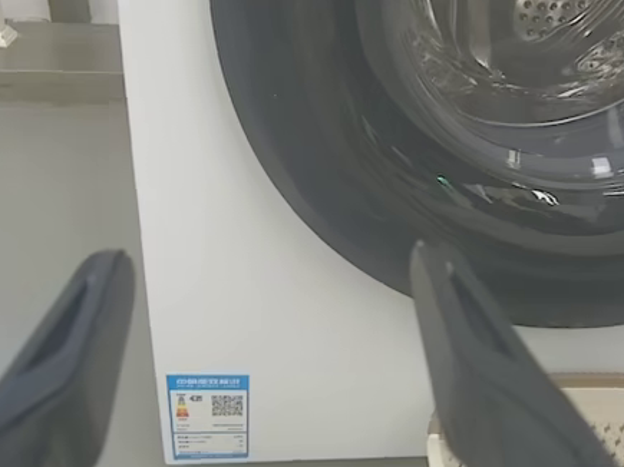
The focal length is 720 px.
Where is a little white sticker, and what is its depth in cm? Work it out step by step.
Pixel: (207, 410)
Edges: (169, 418), (248, 418)
Size in the image = 248 - 169 = 79 px
Real size ≈ 6.1 cm
Depth = focal length × real size / size in the image = 720 × 6.1 / 79 = 55.6 cm
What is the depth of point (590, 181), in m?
0.48
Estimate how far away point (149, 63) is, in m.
0.41
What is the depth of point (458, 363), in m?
0.09
